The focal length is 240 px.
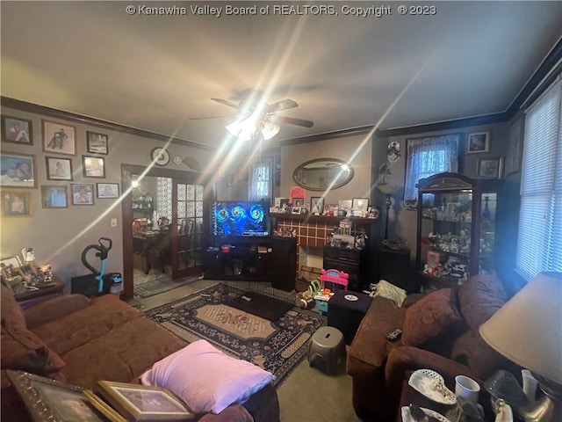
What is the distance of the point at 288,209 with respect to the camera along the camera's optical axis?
13.3 feet

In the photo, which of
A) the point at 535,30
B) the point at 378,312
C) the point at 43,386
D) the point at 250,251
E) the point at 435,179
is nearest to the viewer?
the point at 43,386

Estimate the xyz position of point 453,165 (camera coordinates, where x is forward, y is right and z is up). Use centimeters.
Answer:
(305, 217, 57)

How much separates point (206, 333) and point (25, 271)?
192 centimetres

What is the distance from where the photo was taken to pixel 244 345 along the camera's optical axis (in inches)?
93.6

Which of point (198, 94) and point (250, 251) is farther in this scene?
point (250, 251)

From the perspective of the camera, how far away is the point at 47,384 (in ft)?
3.15

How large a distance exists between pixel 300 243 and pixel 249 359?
2.03 meters

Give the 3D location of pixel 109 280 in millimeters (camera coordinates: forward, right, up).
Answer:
(3104, -2195, -881)

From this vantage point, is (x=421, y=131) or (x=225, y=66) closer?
(x=225, y=66)

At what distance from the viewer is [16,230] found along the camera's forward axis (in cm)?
258

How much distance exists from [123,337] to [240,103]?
210cm

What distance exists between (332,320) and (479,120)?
2.85m

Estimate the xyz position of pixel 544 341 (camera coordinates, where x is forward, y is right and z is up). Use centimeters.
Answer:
(72, 78, -39)

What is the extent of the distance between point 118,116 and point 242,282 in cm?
300

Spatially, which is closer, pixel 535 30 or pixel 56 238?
pixel 535 30

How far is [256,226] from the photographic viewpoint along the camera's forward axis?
420 centimetres

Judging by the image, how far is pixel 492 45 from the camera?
1511mm

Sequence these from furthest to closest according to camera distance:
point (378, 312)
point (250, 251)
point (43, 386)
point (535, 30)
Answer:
point (250, 251), point (378, 312), point (535, 30), point (43, 386)

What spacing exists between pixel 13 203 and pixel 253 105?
274 cm

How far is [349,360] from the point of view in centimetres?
162

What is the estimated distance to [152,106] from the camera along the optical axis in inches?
104

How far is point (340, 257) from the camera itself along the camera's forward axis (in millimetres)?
3334
